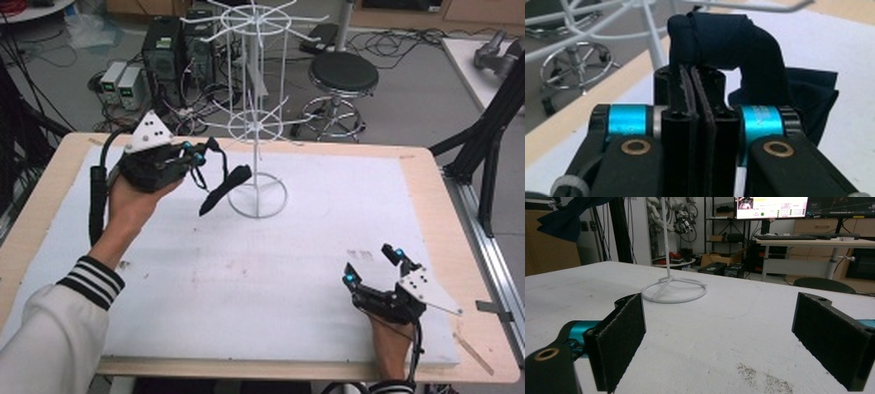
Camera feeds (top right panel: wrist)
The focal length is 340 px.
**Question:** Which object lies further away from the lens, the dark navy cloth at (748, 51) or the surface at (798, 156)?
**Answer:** dark navy cloth at (748, 51)

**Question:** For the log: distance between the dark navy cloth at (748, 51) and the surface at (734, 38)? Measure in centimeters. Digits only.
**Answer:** 0.8

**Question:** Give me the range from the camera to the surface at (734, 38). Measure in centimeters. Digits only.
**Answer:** 10.3

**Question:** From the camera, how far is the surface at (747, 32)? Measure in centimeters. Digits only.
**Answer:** 10.5

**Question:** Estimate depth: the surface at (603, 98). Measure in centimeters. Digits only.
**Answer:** 47.5

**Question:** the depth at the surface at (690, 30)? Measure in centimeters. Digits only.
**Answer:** 9.9

